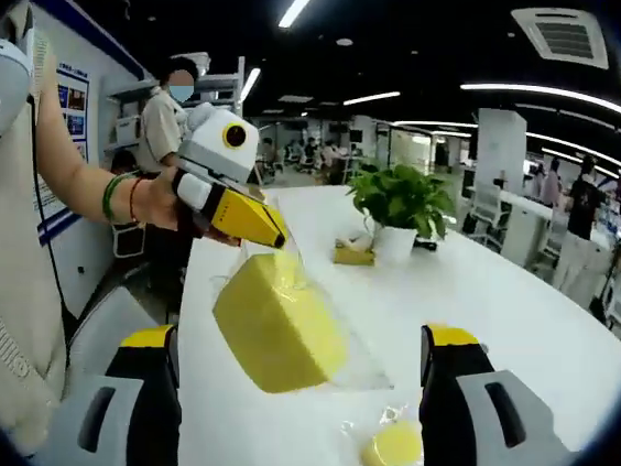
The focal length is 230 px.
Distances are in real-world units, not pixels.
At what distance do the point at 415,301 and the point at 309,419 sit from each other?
1.339 ft

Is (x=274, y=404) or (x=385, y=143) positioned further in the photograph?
(x=385, y=143)

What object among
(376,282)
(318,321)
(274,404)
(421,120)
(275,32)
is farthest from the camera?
(421,120)

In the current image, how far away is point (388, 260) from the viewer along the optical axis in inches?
29.26

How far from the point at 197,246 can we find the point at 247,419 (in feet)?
2.226

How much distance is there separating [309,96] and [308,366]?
6.109 meters

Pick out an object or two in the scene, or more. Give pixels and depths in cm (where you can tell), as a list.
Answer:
- small yellow box (352, 257): 71.9 cm
- white table (497, 297)
- potted plant (396, 204): 60.7 cm
- square yellow silicone block (279, 325): 12.5 cm
- round yellow block (390, 447)

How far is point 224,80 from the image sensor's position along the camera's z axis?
5.942ft

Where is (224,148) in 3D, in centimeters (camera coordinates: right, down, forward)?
(-8.6, -8.5, 21.0)

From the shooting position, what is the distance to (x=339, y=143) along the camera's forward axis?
5686 millimetres

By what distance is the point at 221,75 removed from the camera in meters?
1.713

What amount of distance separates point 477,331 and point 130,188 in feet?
2.400

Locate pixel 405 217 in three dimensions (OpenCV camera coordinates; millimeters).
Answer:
(286, -45, 656)

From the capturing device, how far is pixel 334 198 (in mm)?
1559

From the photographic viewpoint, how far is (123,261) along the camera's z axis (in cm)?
178.5

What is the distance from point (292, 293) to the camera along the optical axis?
0.446 ft

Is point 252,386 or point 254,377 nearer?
point 254,377

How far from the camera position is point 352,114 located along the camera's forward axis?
5429 millimetres
